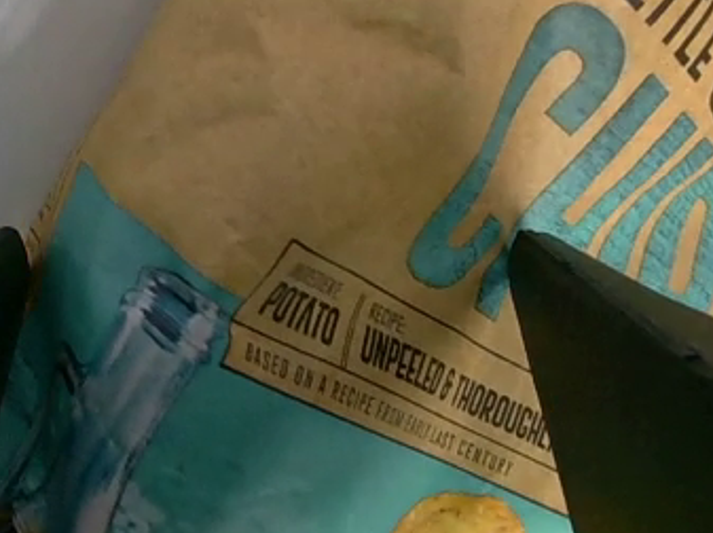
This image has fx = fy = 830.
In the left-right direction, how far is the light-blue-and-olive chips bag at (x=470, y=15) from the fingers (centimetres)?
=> Right 3.1 cm
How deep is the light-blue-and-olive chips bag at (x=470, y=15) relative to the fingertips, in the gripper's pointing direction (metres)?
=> Around 0.016 m
